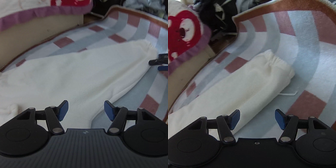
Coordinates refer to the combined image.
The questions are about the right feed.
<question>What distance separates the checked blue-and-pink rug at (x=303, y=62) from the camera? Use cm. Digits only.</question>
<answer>19.6</answer>
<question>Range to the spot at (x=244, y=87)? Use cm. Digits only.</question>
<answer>22.0</answer>
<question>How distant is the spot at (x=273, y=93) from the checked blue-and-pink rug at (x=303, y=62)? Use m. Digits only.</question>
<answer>0.107</answer>
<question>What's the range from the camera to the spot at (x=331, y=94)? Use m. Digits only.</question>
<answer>0.129</answer>
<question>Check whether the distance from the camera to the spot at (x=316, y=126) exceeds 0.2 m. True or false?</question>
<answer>false</answer>
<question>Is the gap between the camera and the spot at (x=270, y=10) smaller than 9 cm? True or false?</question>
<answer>false</answer>
